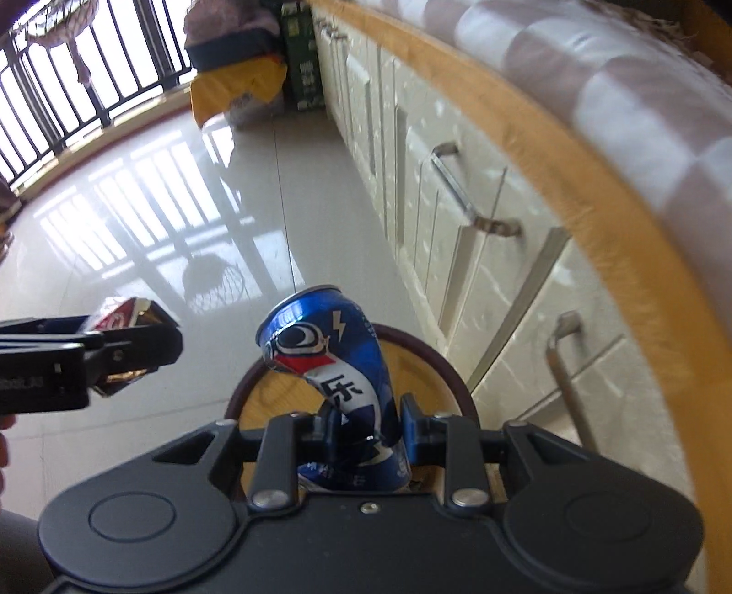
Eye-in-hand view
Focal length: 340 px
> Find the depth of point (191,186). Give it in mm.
around 932 millimeters
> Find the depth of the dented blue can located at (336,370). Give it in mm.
around 127 millimeters
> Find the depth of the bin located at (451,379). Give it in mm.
around 313 millimeters
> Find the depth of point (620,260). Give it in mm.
around 87 millimeters
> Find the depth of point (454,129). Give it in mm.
around 234 millimeters
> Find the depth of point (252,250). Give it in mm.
around 760 millimeters
